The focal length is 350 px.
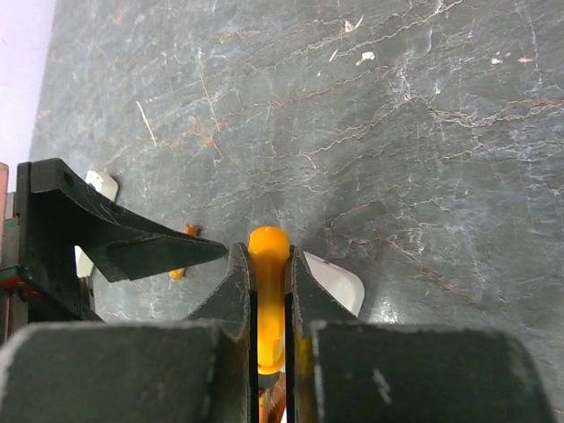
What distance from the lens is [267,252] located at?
12.3 centimetres

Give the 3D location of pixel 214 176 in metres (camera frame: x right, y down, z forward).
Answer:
(-0.051, -0.026, 0.264)

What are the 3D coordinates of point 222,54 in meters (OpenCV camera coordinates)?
(-0.047, -0.123, 0.274)

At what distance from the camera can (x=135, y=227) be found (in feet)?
0.635

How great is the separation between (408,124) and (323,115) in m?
0.052

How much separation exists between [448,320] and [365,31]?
0.156 meters

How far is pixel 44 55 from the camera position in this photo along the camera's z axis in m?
0.582

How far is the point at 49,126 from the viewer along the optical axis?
1.719 ft

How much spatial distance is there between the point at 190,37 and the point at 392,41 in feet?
0.634

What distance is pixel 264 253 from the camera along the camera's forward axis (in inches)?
4.87

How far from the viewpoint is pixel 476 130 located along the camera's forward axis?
0.508 feet

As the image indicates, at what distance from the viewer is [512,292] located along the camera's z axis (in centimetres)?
14.0

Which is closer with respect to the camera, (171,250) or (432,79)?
(432,79)

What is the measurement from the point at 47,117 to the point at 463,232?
0.603m

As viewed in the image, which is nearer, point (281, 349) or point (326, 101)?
point (281, 349)

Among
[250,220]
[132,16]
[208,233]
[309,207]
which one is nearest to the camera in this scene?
[309,207]

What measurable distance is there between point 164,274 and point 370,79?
216mm

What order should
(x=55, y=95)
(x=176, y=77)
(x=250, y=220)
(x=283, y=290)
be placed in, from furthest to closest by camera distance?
(x=55, y=95) > (x=176, y=77) > (x=250, y=220) > (x=283, y=290)

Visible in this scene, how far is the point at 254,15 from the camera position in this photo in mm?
256

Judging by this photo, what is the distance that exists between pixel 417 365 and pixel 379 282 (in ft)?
0.490

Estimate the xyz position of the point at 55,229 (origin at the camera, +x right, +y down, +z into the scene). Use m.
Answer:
(-0.109, 0.009, 0.167)

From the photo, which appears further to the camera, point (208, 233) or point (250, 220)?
point (208, 233)

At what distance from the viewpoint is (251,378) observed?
99mm
